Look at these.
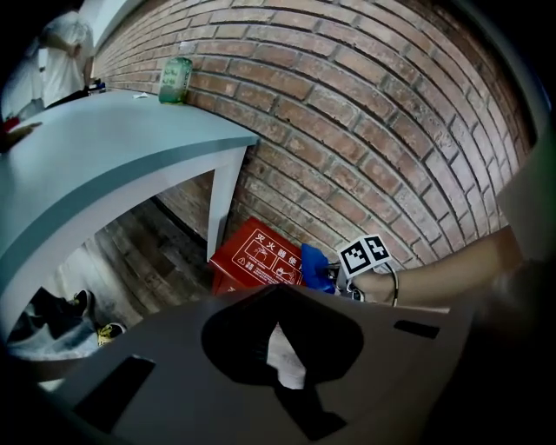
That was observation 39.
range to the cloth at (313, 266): 14.0 inches
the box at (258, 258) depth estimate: 13.3 inches
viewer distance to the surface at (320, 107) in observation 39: 9.0 inches
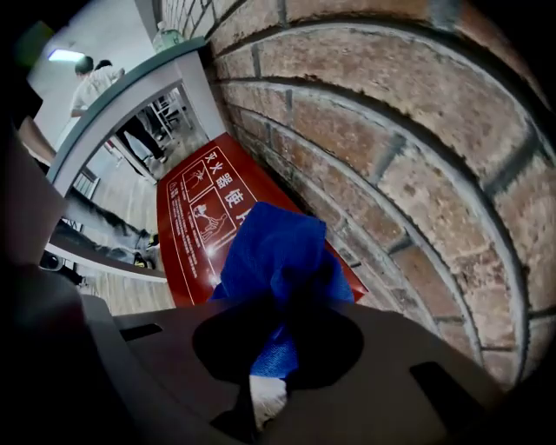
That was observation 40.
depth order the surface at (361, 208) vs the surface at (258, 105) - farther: the surface at (258, 105)
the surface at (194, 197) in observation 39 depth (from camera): 22.0 inches
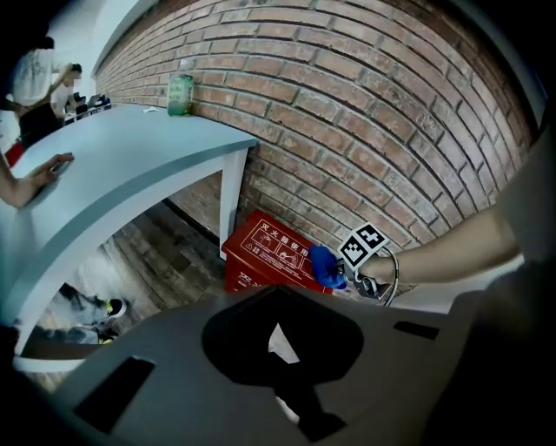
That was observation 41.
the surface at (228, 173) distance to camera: 15.2 inches
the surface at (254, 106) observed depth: 12.1 inches
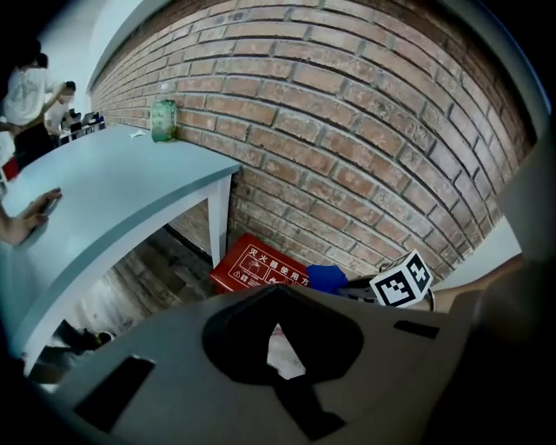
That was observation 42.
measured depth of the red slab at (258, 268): 15.2 inches
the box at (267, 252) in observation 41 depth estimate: 15.0 inches
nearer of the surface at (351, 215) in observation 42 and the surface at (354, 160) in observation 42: the surface at (354, 160) in observation 42
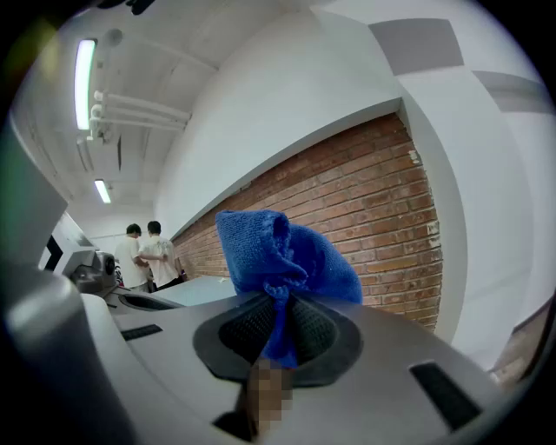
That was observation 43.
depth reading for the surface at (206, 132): 40.2 inches
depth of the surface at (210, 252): 54.1 inches
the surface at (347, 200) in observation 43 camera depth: 22.8 inches
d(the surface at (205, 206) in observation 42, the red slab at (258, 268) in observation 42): 15.0 inches
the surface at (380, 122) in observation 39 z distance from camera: 7.8 inches
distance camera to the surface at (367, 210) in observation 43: 20.8 inches
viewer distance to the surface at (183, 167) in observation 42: 10.2 inches
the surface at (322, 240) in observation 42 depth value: 16.5 inches
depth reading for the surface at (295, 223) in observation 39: 16.9 inches
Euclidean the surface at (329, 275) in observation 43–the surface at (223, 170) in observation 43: 38.6 inches
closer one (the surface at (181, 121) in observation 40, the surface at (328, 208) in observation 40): the surface at (328, 208) in observation 40
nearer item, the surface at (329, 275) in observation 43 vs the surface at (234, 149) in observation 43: the surface at (329, 275) in observation 43
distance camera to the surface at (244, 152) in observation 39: 12.6 inches
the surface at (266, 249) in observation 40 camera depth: 4.4 inches
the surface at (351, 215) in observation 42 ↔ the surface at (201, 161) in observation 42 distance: 17.2 inches
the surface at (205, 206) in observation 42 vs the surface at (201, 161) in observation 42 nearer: the surface at (201, 161) in observation 42
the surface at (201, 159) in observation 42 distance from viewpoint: 12.3 inches
